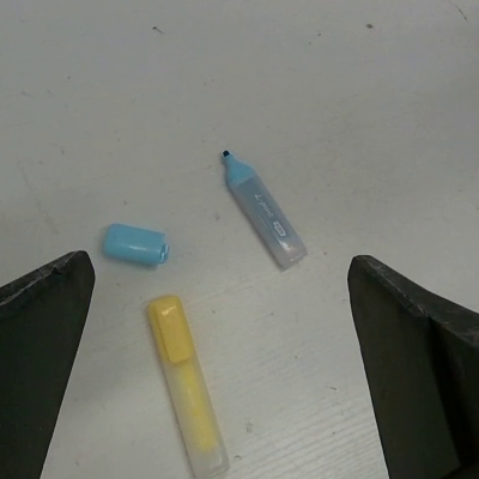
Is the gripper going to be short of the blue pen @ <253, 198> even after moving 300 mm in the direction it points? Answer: No.
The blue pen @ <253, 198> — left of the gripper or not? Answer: No.
